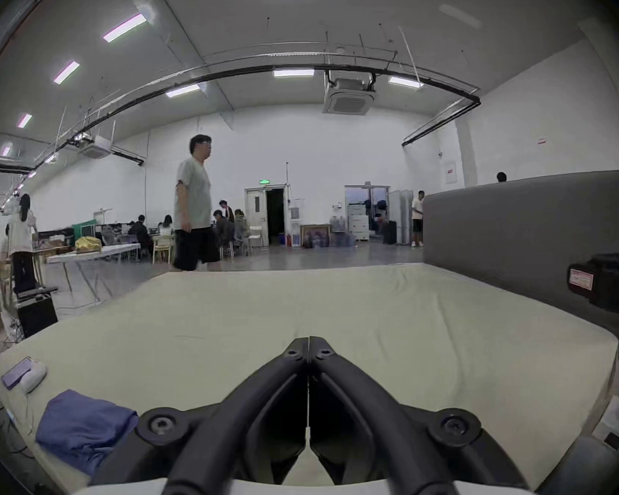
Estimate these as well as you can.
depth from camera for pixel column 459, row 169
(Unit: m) 6.18
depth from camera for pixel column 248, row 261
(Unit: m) 4.68
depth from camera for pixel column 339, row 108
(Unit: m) 3.94
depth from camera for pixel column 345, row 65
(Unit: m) 2.89
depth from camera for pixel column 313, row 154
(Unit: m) 6.99
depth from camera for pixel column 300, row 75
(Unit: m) 4.83
